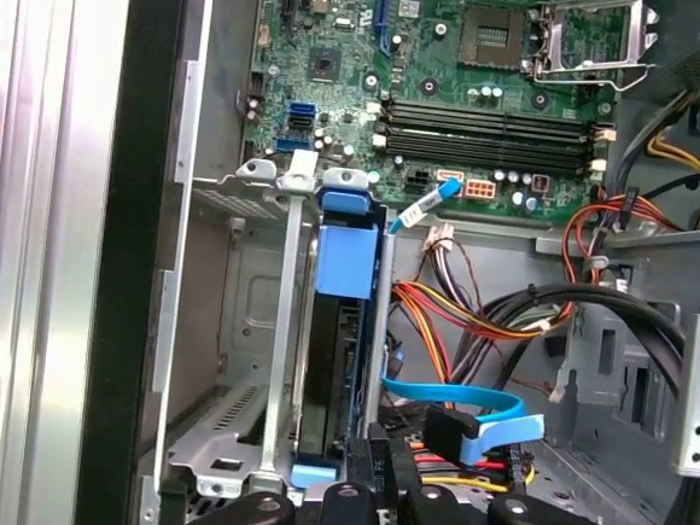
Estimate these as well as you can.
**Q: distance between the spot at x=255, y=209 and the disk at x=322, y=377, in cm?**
around 12.5 centimeters

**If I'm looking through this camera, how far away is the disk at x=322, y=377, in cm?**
around 18.6 centimeters

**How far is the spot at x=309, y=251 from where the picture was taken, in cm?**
around 19.1 centimeters

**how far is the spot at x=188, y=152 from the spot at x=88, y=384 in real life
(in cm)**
around 9.0 centimeters

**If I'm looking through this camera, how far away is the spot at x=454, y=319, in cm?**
around 26.5 centimeters

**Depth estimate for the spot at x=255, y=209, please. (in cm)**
around 27.6 centimeters

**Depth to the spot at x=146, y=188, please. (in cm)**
around 16.7 centimeters

